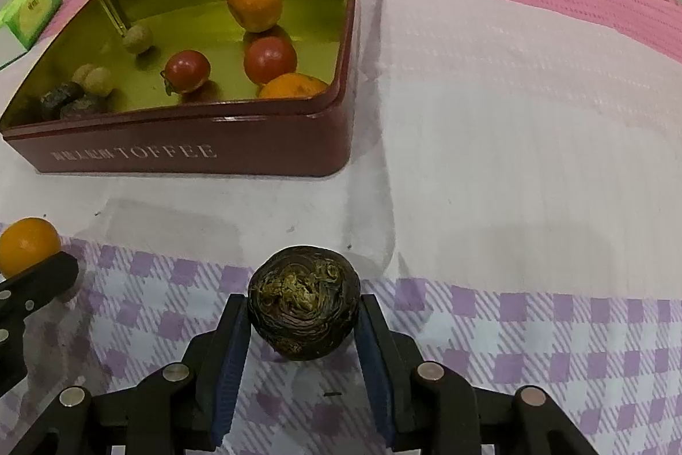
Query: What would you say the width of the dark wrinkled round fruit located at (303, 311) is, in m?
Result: Around 0.038 metres.
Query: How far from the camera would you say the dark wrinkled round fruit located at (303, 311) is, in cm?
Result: Around 10.7 centimetres.
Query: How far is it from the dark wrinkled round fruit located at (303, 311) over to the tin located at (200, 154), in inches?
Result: Around 3.8 inches.
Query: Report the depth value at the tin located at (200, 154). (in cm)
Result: Around 16.7 centimetres.
